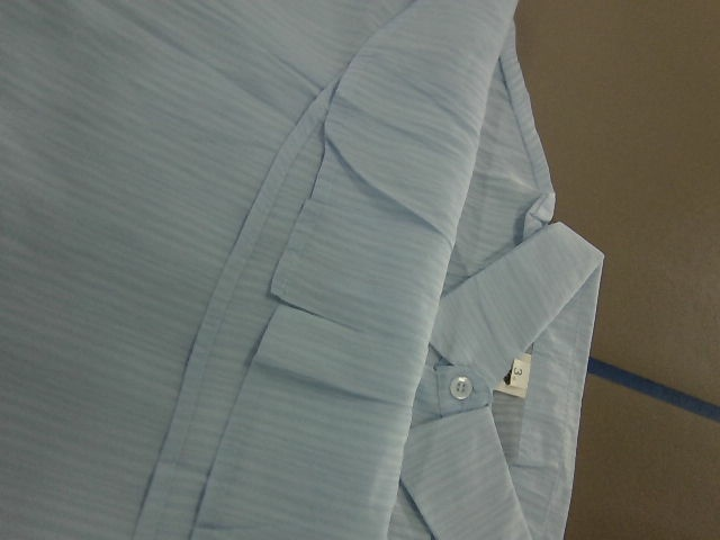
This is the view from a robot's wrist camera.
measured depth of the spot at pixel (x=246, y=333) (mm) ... 246
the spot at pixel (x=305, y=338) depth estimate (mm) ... 251
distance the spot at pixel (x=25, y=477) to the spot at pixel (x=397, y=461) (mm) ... 155
